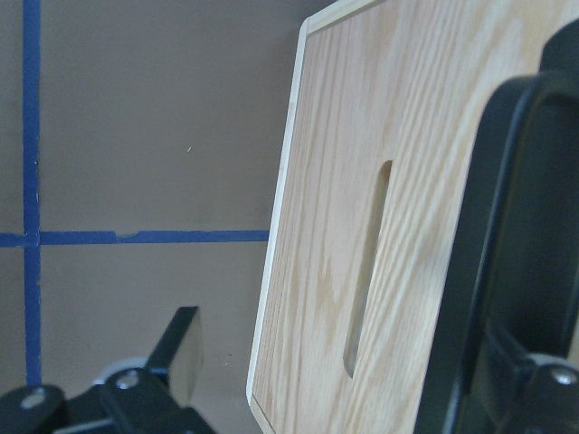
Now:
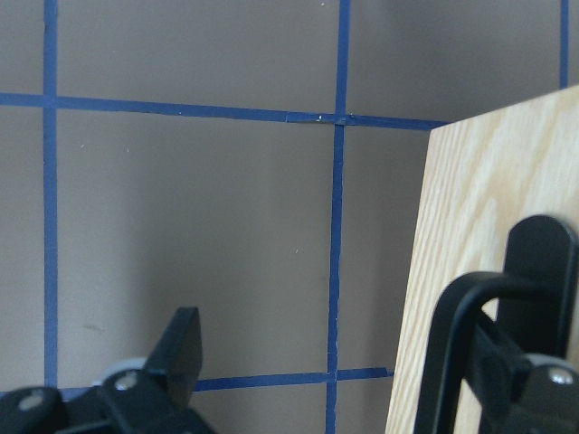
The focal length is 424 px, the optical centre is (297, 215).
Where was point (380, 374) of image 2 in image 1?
[106, 240]
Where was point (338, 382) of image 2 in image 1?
[43, 247]
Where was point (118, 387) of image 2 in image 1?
on the gripper
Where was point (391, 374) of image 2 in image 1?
[122, 240]
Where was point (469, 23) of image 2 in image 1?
out of view
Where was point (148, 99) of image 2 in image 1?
out of view
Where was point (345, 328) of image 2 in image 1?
[50, 176]
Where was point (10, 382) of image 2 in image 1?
out of view
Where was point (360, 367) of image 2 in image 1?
[76, 229]
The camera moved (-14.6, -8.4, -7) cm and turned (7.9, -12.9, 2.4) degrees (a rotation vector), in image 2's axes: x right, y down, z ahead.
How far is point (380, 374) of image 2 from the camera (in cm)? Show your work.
In image 1: (106, 240)
Lens distortion: small
With the camera's turn undone = (106, 240) rotated by (-7.9, 12.9, -2.4) degrees = (212, 302)
Shift in x = 212 - 380 = -168 px
Pixels from centre = 212 - 297 = -85 px
Depth = (focal length * move right - pixels from centre * move ahead) / shift = (424 * (-14.6) - (-85) * (-7)) / (-168) = (-6190.4 - 595) / (-168) = -6785.4 / (-168) = 40.4 cm
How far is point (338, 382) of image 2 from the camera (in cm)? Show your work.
In image 1: (43, 247)
Lens distortion: small
With the camera's turn undone = (43, 247) rotated by (-7.9, 12.9, -2.4) degrees = (158, 309)
Shift in x = 158 - 338 = -180 px
Pixels from centre = 158 - 297 = -139 px
Depth = (focal length * move right - pixels from centre * move ahead) / shift = (424 * (-14.6) - (-139) * (-7)) / (-180) = (-6190.4 - 973) / (-180) = -7163.4 / (-180) = 39.8 cm
